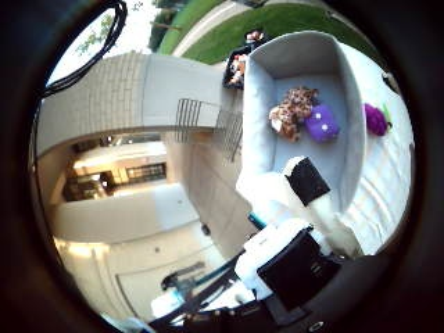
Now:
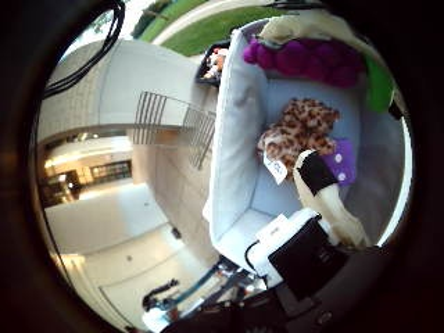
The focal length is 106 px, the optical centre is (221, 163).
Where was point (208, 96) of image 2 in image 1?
[236, 99]
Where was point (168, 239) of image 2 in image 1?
[198, 235]
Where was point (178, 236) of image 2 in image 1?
[207, 233]
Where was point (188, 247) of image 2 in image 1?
[215, 243]
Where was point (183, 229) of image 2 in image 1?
[213, 226]
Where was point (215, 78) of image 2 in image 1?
[240, 82]
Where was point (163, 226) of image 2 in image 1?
[193, 223]
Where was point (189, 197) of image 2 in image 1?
[221, 194]
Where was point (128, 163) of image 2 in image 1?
[162, 165]
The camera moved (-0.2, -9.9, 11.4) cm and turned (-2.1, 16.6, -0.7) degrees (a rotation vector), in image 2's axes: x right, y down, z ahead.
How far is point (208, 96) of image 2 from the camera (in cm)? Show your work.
Same point in image 1: (236, 99)
Lens distortion: too large to triangulate
Depth by eye ≈ 120.4 cm
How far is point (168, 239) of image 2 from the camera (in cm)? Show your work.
Same point in image 1: (198, 235)
Lens distortion: too large to triangulate
Depth by eye ≈ 230.7 cm
